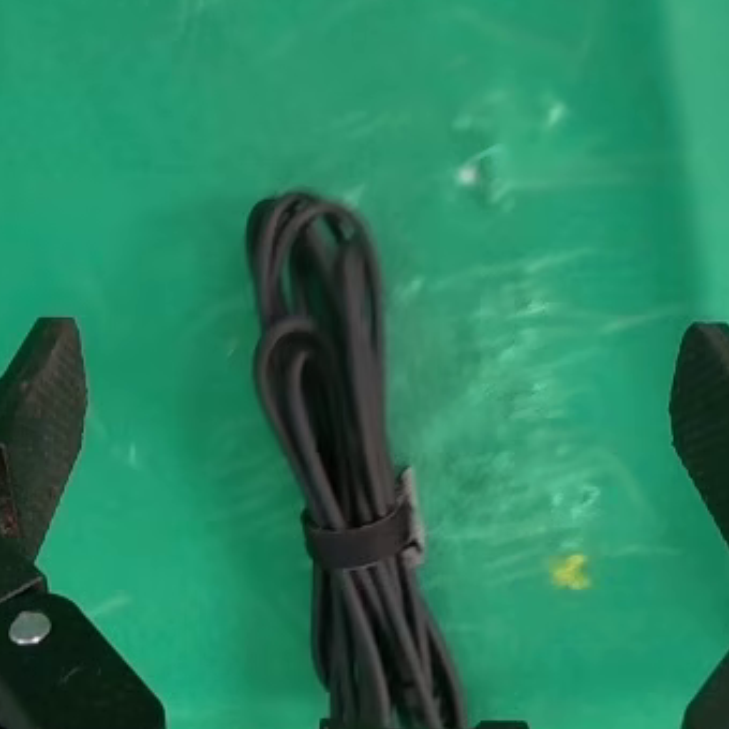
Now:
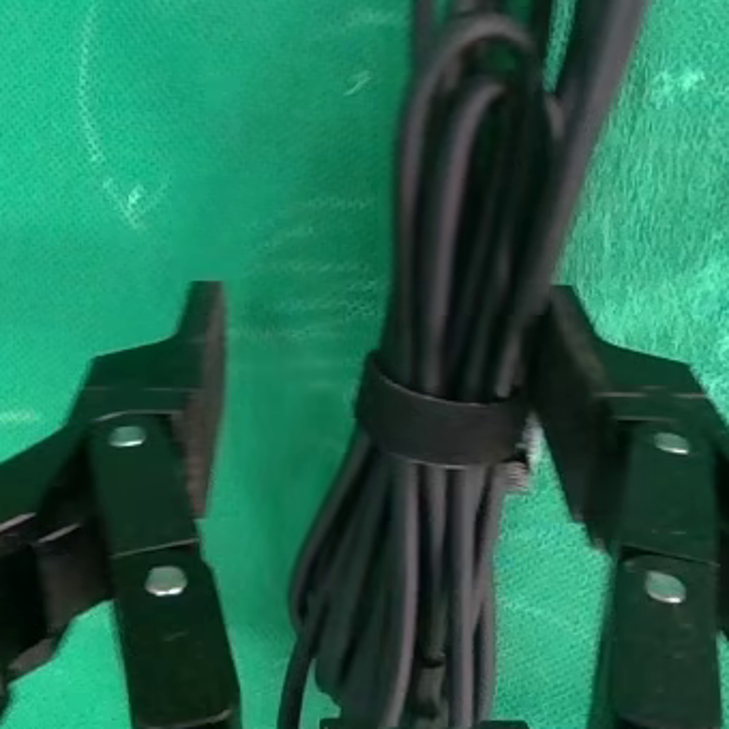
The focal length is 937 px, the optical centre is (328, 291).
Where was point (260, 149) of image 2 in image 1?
[190, 399]
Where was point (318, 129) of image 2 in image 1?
[218, 378]
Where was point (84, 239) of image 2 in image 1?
[110, 482]
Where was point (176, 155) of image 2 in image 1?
[145, 417]
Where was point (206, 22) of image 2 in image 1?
[134, 337]
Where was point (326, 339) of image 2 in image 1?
[270, 498]
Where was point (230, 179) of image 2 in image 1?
[180, 421]
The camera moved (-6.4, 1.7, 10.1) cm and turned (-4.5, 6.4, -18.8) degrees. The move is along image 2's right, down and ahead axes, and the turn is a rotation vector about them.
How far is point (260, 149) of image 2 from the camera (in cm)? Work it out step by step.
Same point in image 1: (190, 399)
Lens distortion: small
Without the rotation = (190, 399) rotated by (4.5, -6.4, 18.8) degrees = (67, 259)
Parallax in x = 67 − 260 = -193 px
Pixels from centre = 67 − 328 = -261 px
Depth = (focal length × move right − pixels from centre × move ahead) ÷ parallax = (937 × (-6.4) − (-261) × 10.1) ÷ (-193) = (-5996.8 − (-2636.1)) ÷ (-193) = -3360.7 ÷ (-193) = 17.4 cm
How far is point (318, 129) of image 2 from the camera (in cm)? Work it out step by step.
Same point in image 1: (218, 378)
Lens distortion: small
Without the rotation = (218, 378) rotated by (4.5, -6.4, 18.8) degrees = (102, 248)
Parallax in x = 102 − 318 = -216 px
Pixels from centre = 102 − 328 = -226 px
Depth = (focal length × move right − pixels from centre × move ahead) ÷ parallax = (937 × (-6.4) − (-226) × 10.1) ÷ (-216) = (-5996.8 − (-2282.6)) ÷ (-216) = -3714.2 ÷ (-216) = 17.2 cm
